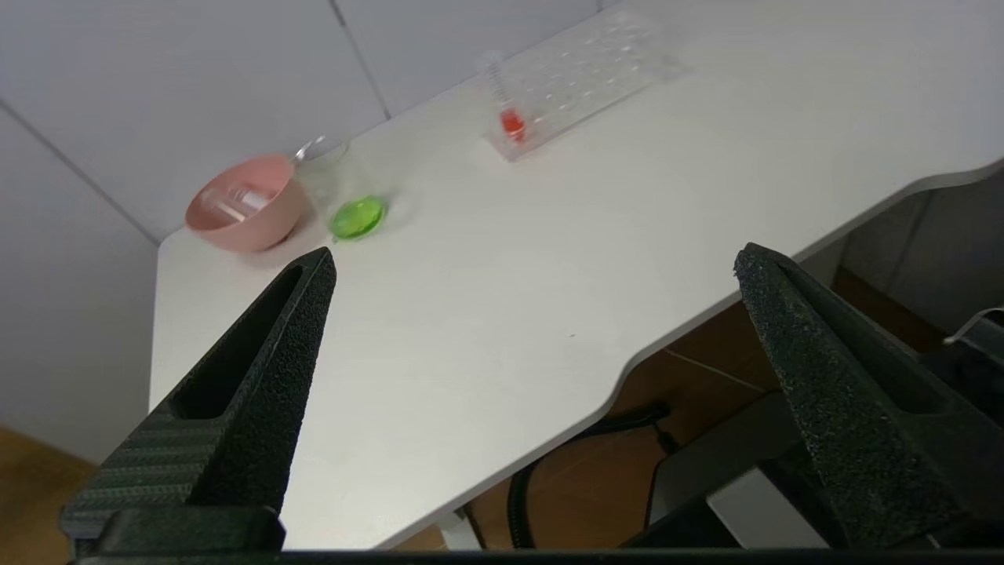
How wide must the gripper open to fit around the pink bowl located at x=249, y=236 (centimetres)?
13.5
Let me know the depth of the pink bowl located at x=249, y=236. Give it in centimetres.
60.5
